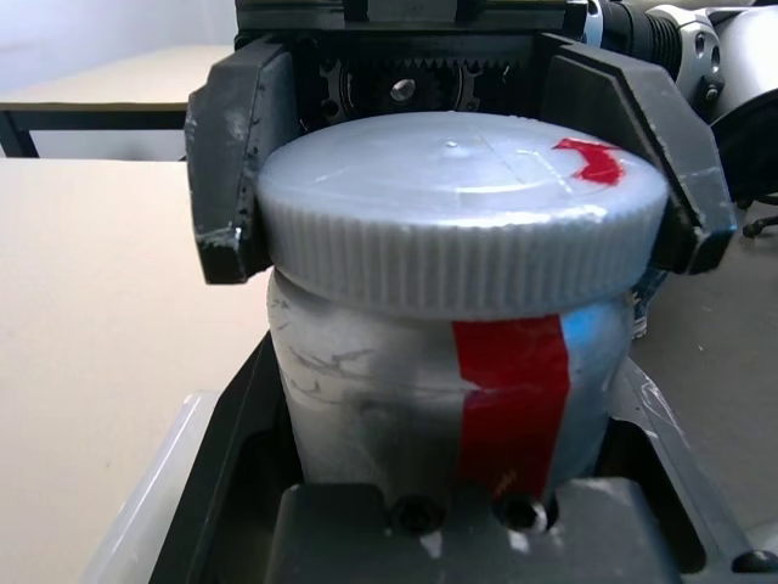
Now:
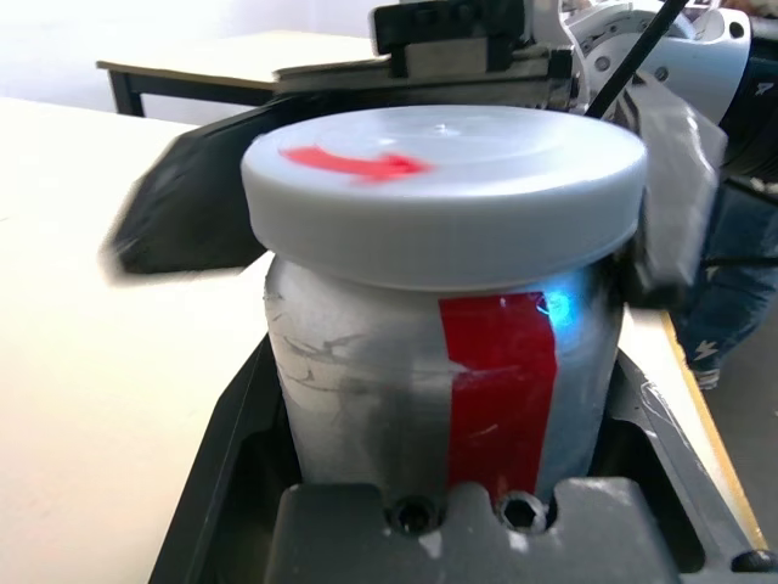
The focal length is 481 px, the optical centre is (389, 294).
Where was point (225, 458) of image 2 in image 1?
on the gripper
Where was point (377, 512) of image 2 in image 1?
on the gripper
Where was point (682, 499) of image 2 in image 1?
on the gripper
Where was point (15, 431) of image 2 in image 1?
out of view
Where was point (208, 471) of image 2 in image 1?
on the gripper
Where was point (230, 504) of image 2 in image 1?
on the gripper
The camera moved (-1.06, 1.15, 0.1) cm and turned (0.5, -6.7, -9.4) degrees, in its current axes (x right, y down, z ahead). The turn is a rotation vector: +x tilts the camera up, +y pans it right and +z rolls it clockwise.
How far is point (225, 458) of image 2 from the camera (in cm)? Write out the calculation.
Match in image 1: it moves with the camera, so can't triangulate
Estimated depth ≈ 8.0 cm
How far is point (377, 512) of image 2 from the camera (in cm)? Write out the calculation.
Match in image 1: it moves with the camera, so can't triangulate
Estimated depth ≈ 6.1 cm
